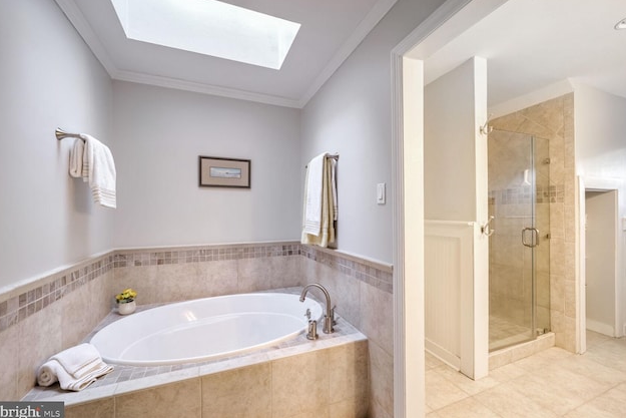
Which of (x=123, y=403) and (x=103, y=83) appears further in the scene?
(x=103, y=83)

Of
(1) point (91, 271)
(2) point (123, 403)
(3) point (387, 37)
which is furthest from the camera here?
(1) point (91, 271)

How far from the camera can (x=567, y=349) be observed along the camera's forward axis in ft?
7.77

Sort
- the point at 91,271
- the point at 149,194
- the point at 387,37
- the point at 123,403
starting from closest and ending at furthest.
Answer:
the point at 123,403
the point at 387,37
the point at 91,271
the point at 149,194

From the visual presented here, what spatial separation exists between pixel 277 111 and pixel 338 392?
246cm

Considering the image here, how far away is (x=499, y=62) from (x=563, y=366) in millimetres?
2535

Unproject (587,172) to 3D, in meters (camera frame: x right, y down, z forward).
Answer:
(2.61, -0.34, 2.48)

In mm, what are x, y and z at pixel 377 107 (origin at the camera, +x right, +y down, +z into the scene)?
(381, -600, 1563)

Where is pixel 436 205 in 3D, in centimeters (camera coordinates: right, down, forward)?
(110, -3, 234)

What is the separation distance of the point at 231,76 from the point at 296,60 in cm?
63

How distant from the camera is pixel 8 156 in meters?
1.09

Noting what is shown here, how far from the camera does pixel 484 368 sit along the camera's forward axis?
79.0 inches

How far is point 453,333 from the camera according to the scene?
2.14 metres

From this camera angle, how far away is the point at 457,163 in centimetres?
216

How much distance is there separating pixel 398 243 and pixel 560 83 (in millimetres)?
2545

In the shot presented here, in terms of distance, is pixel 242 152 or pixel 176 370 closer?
pixel 176 370

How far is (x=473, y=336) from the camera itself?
6.43 ft

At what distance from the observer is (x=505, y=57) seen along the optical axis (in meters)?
2.07

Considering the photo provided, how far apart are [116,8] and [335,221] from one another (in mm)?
1863

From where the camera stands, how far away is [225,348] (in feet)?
7.23

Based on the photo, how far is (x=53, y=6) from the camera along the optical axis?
54.1 inches

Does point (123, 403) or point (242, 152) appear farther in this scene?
point (242, 152)

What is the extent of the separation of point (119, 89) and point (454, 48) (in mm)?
2687
